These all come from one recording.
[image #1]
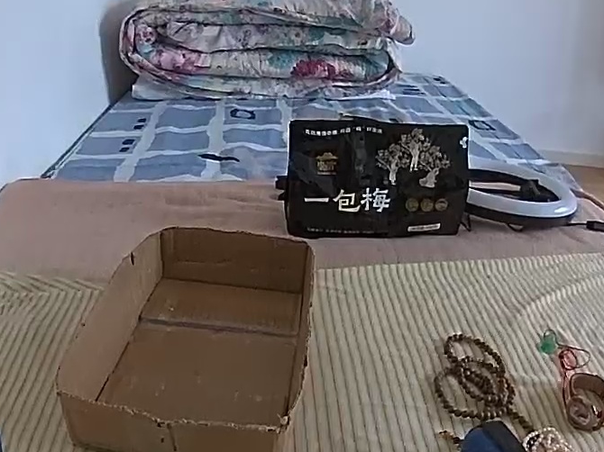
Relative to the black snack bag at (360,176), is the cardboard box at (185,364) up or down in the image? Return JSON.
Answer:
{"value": "down"}
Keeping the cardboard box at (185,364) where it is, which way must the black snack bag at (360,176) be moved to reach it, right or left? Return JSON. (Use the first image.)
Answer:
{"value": "left"}
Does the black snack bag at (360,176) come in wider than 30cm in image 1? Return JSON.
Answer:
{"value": false}
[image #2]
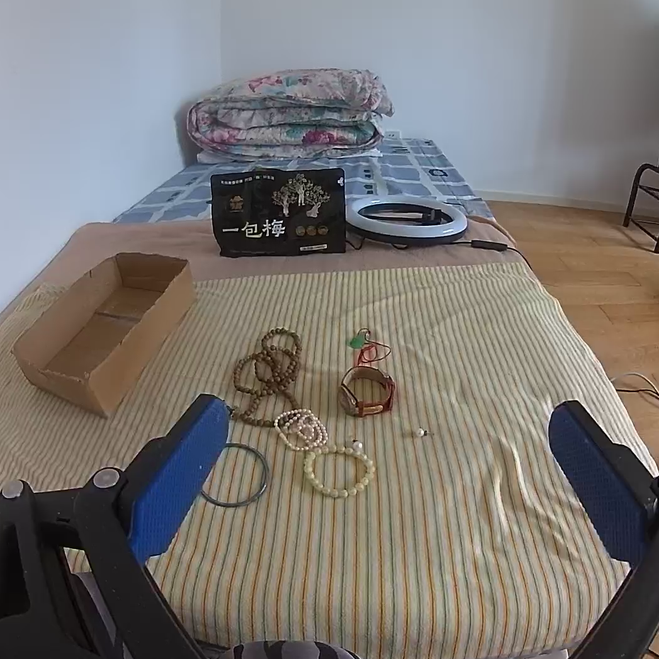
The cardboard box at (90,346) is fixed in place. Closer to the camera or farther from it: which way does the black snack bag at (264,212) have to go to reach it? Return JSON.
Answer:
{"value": "closer"}
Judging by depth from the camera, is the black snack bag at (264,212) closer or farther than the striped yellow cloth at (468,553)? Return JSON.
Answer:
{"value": "farther"}
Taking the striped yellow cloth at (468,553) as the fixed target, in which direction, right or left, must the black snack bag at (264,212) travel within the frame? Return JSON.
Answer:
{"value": "right"}
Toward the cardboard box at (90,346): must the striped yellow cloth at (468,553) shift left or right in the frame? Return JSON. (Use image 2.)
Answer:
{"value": "left"}
